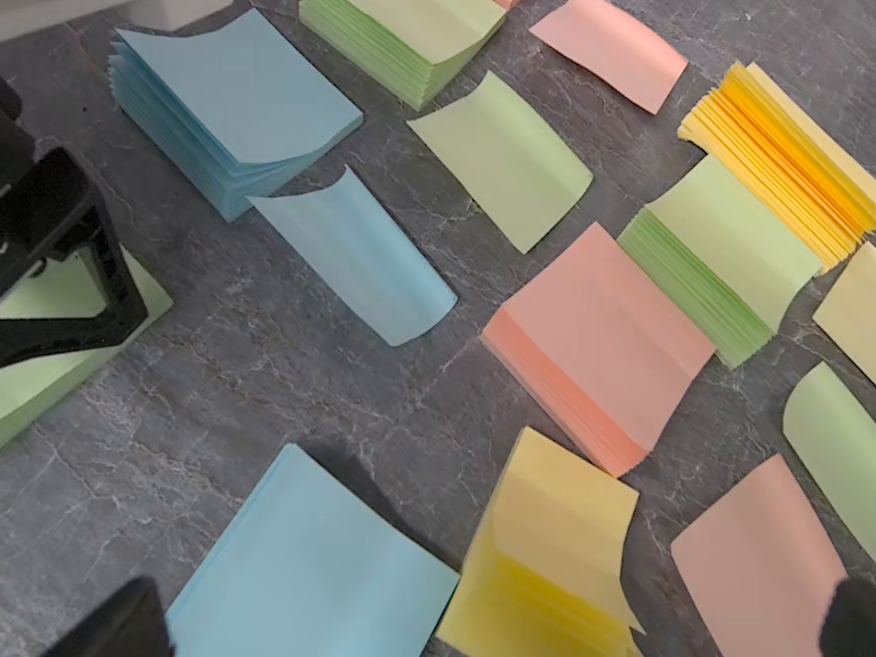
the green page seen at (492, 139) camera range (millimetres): 343
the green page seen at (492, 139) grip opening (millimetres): 78
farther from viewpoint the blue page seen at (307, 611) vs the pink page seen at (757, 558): pink page
